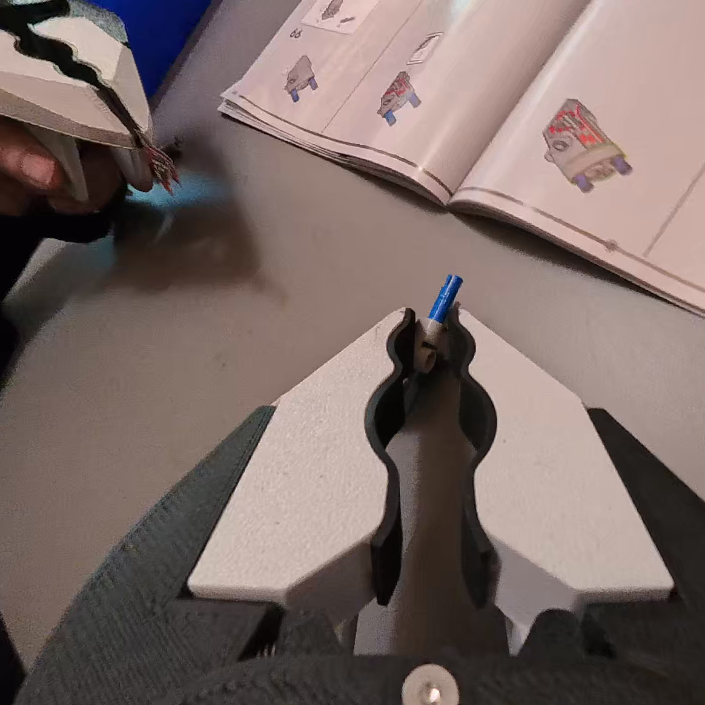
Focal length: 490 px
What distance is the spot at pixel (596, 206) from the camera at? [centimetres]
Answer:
14.0 centimetres
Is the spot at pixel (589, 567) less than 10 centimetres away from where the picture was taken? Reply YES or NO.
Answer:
YES
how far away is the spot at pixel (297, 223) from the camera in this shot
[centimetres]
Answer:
23.8 centimetres
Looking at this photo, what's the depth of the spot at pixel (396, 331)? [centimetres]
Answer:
11.8 centimetres
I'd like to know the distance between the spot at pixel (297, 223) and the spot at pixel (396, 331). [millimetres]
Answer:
137 millimetres
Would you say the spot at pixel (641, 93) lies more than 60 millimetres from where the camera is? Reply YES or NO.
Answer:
YES
